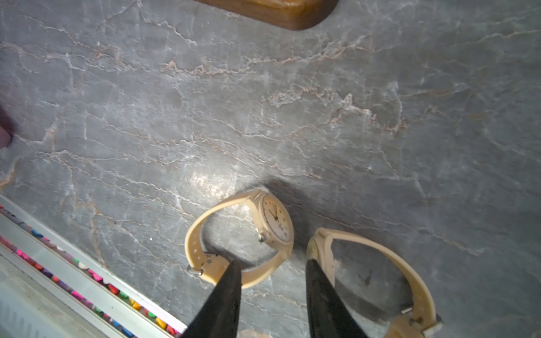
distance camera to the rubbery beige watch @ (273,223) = 106 millimetres.
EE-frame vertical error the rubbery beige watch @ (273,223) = 13 millimetres up.
